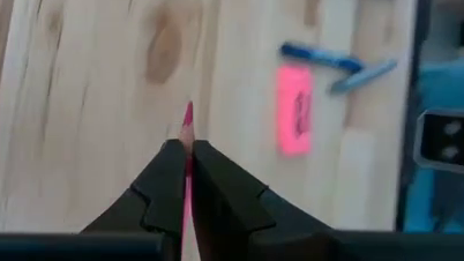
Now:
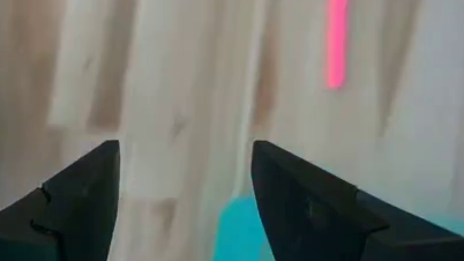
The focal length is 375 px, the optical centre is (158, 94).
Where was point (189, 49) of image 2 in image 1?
out of view
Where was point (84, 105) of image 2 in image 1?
out of view
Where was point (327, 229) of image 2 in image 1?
on the gripper
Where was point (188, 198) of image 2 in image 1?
out of view
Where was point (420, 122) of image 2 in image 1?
out of view
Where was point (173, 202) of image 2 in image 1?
out of view
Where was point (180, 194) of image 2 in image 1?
out of view
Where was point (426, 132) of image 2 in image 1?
out of view
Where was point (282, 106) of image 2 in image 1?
out of view
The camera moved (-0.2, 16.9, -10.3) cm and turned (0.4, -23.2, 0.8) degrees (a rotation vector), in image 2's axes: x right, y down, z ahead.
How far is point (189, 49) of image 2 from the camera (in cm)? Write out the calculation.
In image 1: out of view, so can't triangulate
Depth by eye ≈ 24.8 cm
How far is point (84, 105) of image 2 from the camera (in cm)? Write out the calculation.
In image 1: out of view, so can't triangulate
Depth by eye ≈ 23.4 cm
